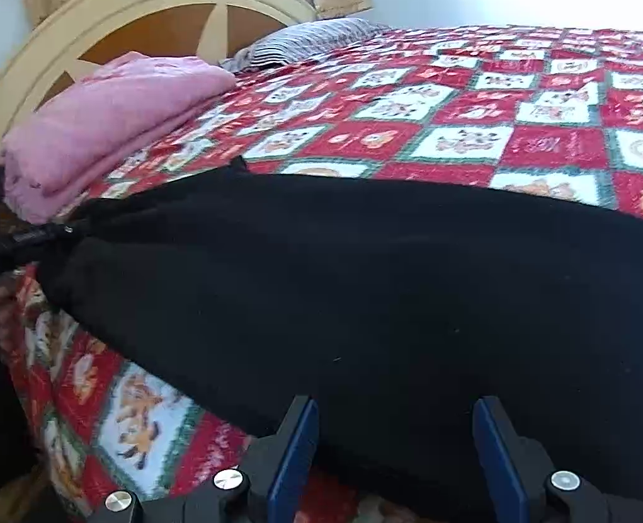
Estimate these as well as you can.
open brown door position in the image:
Open brown door not found
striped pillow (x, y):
column 313, row 38
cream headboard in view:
Yes
